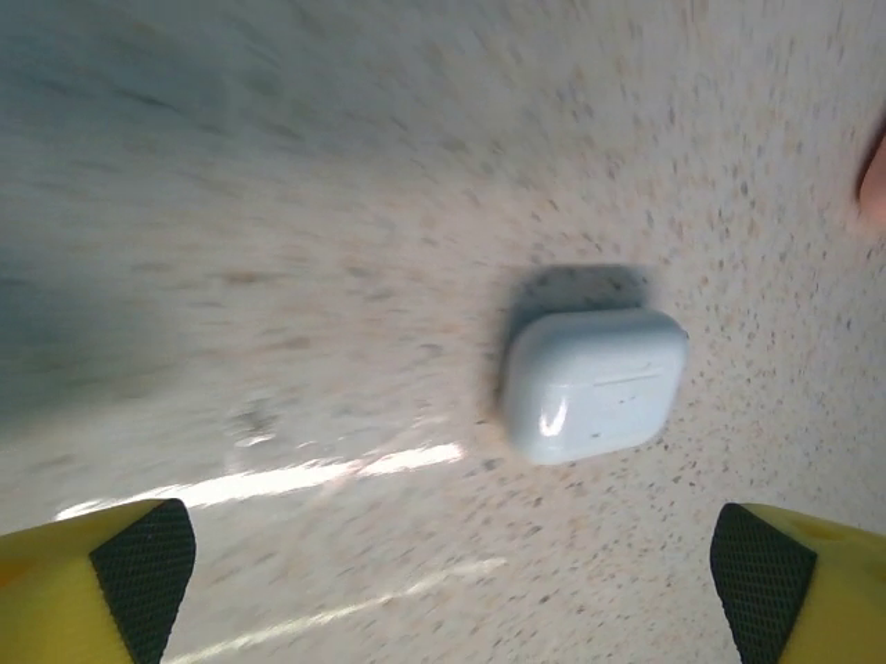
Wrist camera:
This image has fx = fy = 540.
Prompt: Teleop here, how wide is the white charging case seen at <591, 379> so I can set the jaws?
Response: 53 millimetres

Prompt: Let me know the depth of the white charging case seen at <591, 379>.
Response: 143 millimetres

